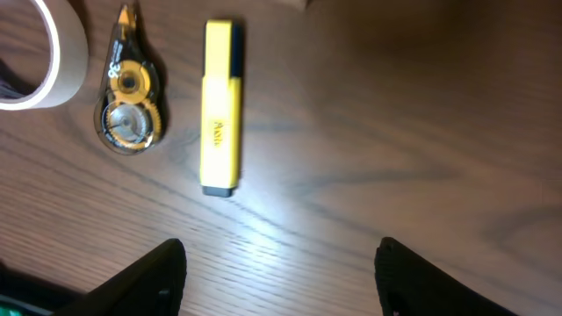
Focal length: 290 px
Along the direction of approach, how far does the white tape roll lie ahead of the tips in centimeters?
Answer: about 12.2 cm
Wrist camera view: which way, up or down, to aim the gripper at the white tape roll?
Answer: up
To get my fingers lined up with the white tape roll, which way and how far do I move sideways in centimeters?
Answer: left by 15.0 cm
